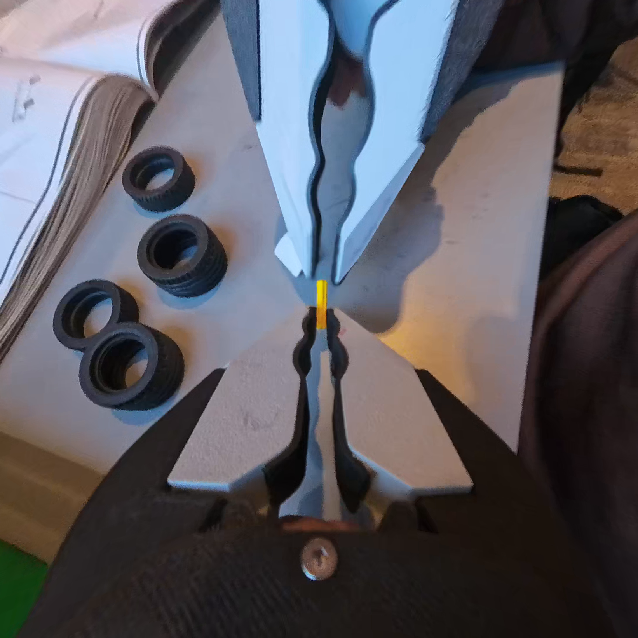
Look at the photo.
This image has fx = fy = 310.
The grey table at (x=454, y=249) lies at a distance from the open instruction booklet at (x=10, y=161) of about 0.28 m.
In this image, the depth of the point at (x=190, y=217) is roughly 0.18 m.
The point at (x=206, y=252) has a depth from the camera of 0.17 m.
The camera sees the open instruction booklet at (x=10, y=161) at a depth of 0.21 m.
